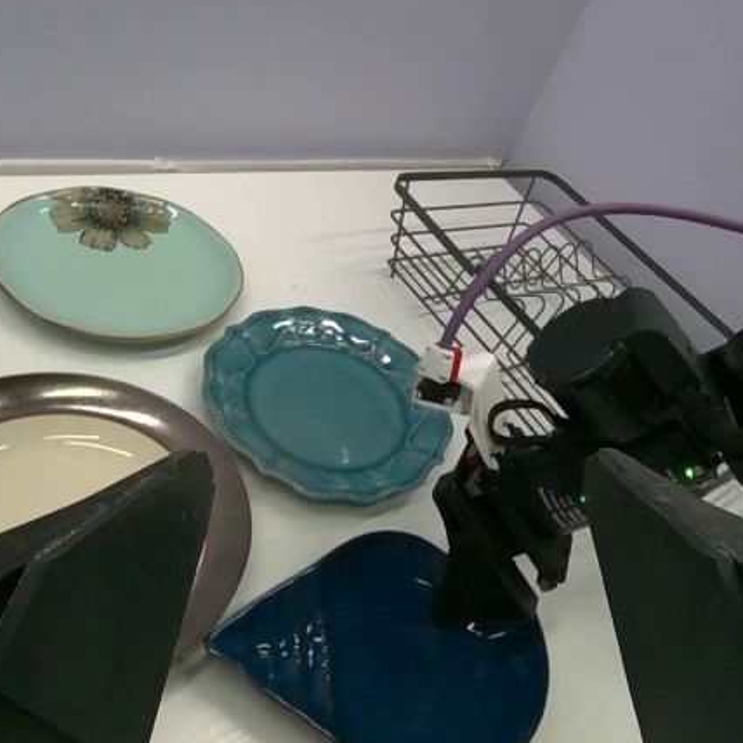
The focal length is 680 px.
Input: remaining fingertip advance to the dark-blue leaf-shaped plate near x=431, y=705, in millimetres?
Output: Approx. 19 mm.
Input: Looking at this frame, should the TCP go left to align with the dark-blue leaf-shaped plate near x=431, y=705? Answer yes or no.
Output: No.
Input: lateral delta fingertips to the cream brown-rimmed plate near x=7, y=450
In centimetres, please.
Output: Maybe 26.0 cm to the left.
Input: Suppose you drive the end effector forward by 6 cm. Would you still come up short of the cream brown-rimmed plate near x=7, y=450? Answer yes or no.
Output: Yes.
